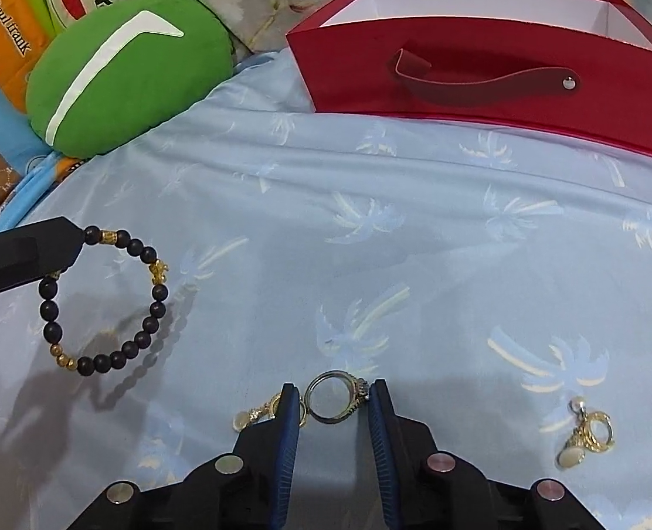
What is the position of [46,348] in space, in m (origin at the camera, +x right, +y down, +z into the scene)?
(-0.191, 0.050, 0.189)

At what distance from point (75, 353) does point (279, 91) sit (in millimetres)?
341

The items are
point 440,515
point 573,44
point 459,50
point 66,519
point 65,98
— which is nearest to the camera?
point 440,515

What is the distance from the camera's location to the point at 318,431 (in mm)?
119

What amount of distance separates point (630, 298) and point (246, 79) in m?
0.49

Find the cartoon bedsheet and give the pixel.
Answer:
(8, 27)

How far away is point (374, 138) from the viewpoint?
0.26 metres

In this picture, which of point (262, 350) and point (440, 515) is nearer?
point (440, 515)

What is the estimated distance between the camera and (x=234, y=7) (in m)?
0.47

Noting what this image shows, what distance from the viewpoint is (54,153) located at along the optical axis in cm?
46.1

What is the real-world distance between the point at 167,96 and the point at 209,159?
268 millimetres

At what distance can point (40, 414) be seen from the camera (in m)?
0.15

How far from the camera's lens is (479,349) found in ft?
0.42

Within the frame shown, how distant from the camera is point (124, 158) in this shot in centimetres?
41.4

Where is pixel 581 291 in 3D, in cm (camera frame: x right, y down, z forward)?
(11.3, 0.9, 13.2)

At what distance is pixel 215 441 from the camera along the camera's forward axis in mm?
124

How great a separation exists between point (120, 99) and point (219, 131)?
0.781 feet

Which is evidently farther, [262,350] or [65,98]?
[65,98]
